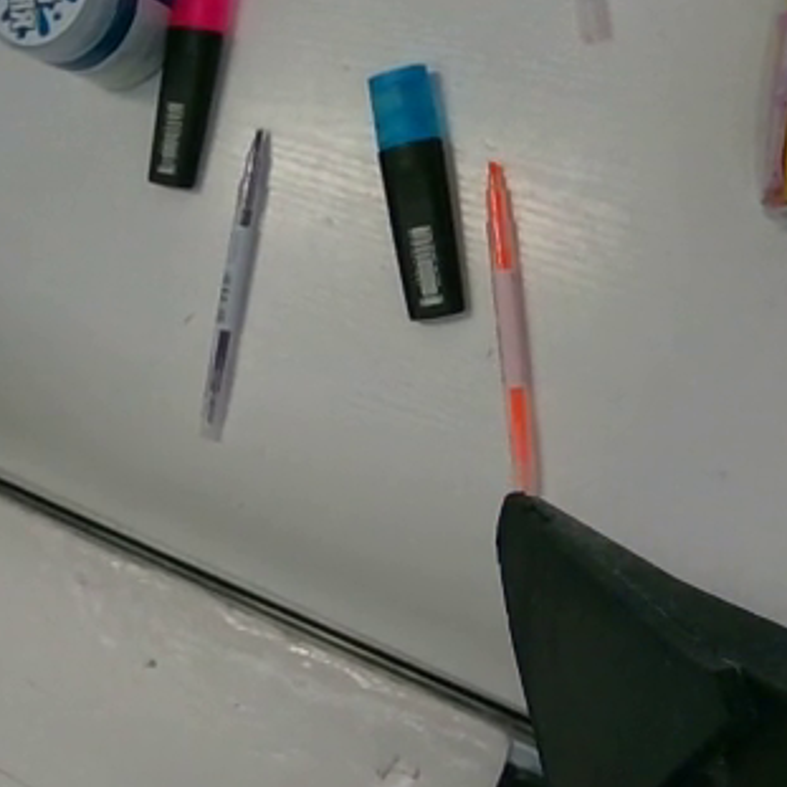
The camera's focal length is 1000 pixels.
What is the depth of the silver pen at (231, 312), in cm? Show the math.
Actual size: about 14.6 cm
Edges: (209, 439), (263, 130)
Size in pixels = sqrt((263 - 209)^2 + (439 - 130)^2) = 314 px
Distance from the camera = focal length * actual size / size in pixels = 1000 * 14.6 / 314 = 46.5 cm
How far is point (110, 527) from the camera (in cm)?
50.4
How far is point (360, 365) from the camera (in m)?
0.439
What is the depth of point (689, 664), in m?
0.084
